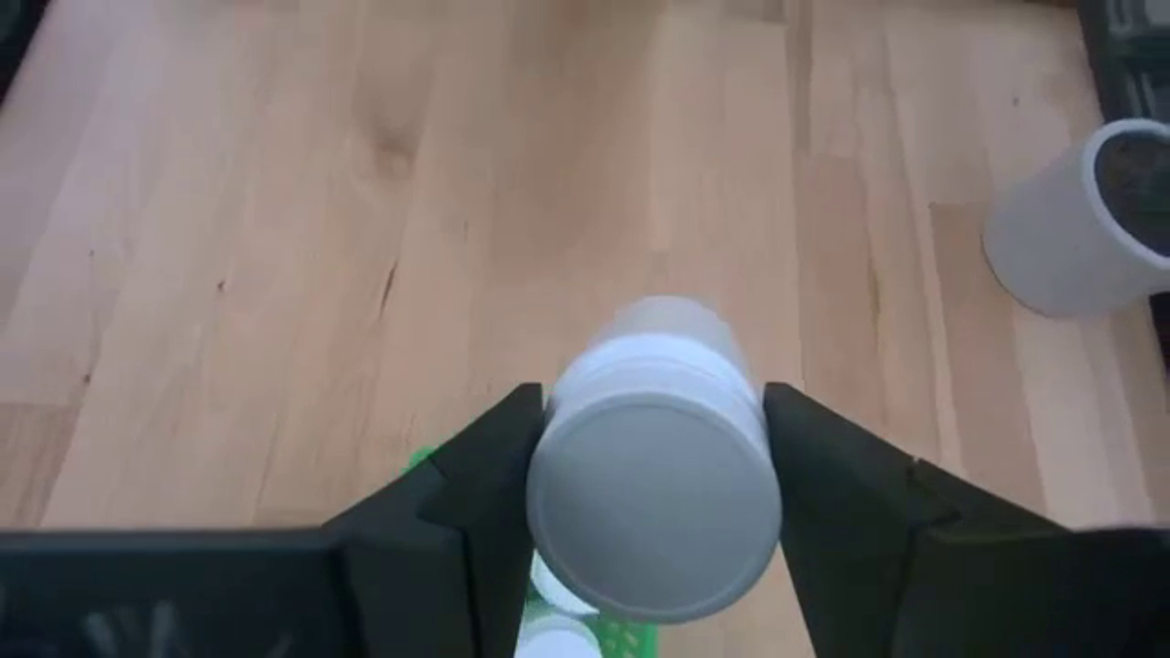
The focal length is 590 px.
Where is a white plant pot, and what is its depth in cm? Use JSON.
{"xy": [1084, 223], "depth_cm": 32.1}
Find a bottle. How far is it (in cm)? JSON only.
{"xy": [653, 485], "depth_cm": 8.0}
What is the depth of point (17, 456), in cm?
28.5
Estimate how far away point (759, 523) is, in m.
0.081
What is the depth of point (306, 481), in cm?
29.6
